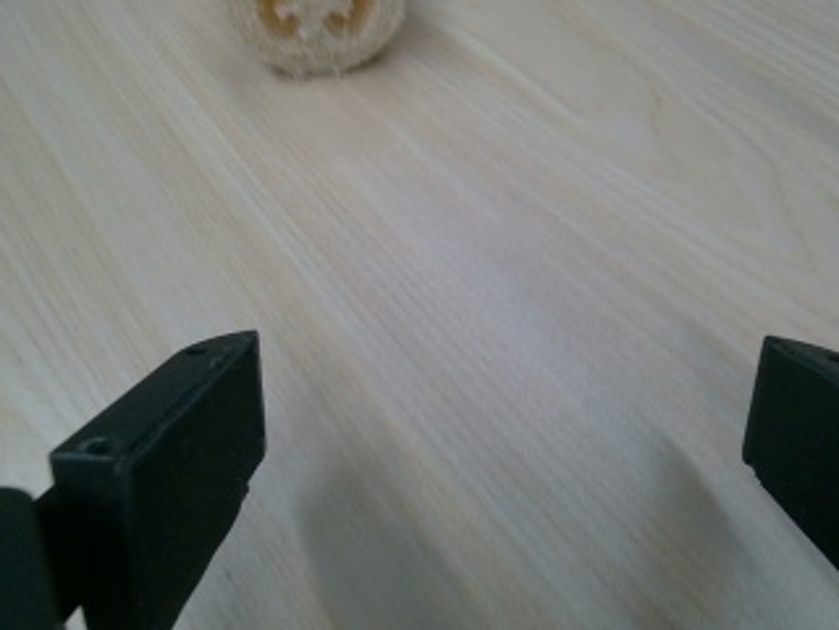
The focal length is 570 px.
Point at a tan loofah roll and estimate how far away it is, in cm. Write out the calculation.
Position in the image: (315, 35)
Edges: (250, 38), (389, 38)
Span in the image = 389 - 250 = 139 px
Physical span: about 3.9 cm
Depth = focal length * physical span / span in the image = 570 * 3.9 / 139 = 16.0 cm
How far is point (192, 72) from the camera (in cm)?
17.2
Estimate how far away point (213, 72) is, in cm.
17.2
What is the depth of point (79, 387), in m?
0.121
